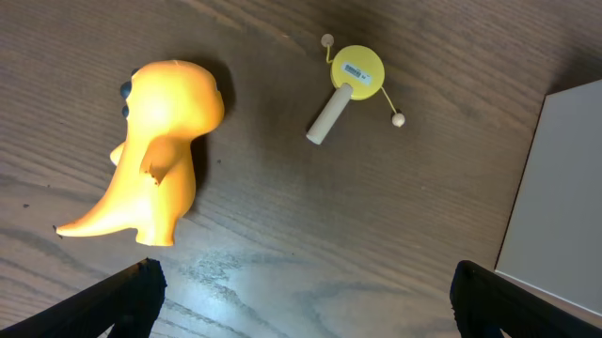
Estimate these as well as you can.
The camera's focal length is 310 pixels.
With the camera at the origin and axes x forward, y left, z up, what are the coordinates of the yellow dinosaur in centimetres? (21.4, 9.1, 4.3)
Work out the vector from the gripper's fingertips to the barcode label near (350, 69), giving x, y, z in centimetres along the camera axes x forward, y left, z up. (18.1, -4.3, 12.5)
